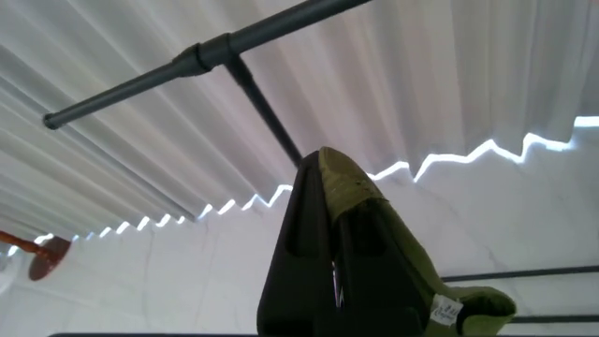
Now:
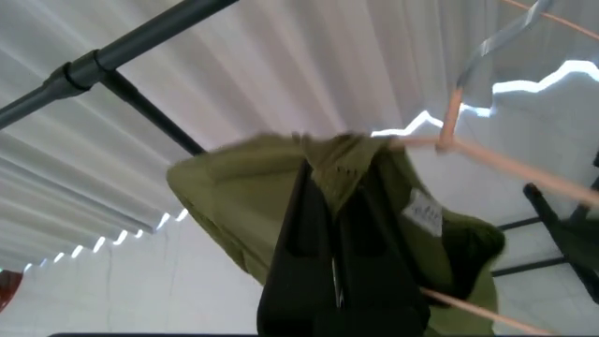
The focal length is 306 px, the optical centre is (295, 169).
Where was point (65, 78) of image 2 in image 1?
[194, 56]
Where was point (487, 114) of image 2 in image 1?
[563, 149]
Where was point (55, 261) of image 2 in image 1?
[101, 236]
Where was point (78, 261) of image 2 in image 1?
[122, 238]
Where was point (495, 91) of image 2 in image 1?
[577, 124]
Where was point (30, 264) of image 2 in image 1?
[77, 236]
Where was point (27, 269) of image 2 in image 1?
[75, 239]
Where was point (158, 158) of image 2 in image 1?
[217, 154]
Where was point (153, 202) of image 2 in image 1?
[200, 193]
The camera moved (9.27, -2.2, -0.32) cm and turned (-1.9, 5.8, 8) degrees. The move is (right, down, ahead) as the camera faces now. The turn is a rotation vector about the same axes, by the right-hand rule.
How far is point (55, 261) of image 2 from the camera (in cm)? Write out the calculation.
Match in image 1: (101, 236)
Lens distortion: small
With the camera's turn undone = (101, 236) rotated by (1.9, -5.8, -8) degrees = (68, 260)
Disparity in x = 68 − 55 = 13 px
Pixels from centre = 68 − 295 = -227 px
Depth = (focal length × move right − pixels from centre × move ahead) ÷ disparity = (306 × 9.27 − (-227) × (-0.32)) ÷ 13 = (2836.62 − 72.64) ÷ 13 = 2763.98 ÷ 13 = 212.6 cm
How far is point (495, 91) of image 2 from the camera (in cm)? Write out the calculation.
Match in image 1: (577, 124)
Lens distortion: small
With the camera's turn undone = (577, 124) rotated by (1.9, -5.8, -8) degrees = (518, 84)
Disparity in x = 518 − 495 = 23 px
Pixels from centre = 518 − 295 = 223 px
Depth = (focal length × move right − pixels from centre × move ahead) ÷ disparity = (306 × 9.27 − 223 × (-0.32)) ÷ 23 = (2836.62 − (-71.36)) ÷ 23 = 2907.98 ÷ 23 = 126.4 cm
